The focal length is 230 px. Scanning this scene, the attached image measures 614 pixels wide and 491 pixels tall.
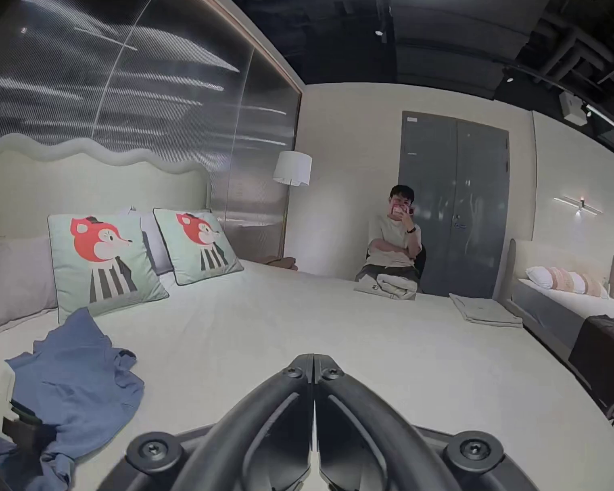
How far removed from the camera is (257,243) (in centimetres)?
240.7

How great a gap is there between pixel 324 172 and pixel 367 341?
2.54 metres

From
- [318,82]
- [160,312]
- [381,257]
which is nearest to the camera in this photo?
[160,312]

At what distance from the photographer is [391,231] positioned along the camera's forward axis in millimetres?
1652

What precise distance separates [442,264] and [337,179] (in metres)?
1.67

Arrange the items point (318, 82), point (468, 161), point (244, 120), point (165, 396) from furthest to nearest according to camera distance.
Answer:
point (318, 82) → point (468, 161) → point (244, 120) → point (165, 396)

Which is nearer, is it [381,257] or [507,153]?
[381,257]

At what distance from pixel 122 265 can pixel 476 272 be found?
10.374 feet

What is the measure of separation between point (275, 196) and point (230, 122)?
1061 millimetres

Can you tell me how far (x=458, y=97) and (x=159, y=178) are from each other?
332.0cm

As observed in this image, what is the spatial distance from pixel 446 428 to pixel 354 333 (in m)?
0.39

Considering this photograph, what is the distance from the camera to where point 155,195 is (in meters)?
1.15

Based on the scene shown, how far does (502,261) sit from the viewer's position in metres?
2.13

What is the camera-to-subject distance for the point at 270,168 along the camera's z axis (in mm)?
2476

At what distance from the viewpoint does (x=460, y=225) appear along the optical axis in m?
2.31

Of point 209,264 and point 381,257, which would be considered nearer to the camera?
point 209,264

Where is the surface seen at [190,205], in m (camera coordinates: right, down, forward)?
(-0.788, -0.273, 1.419)

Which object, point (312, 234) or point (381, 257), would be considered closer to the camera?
point (381, 257)

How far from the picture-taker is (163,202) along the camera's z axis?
120.4cm

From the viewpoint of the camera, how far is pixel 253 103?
2.00 metres

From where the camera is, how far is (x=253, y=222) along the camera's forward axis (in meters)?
2.30

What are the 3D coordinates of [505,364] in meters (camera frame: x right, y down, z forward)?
(0.562, 0.334, 0.423)

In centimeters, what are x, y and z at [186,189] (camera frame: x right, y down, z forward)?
(-80.5, -37.7, 137.9)
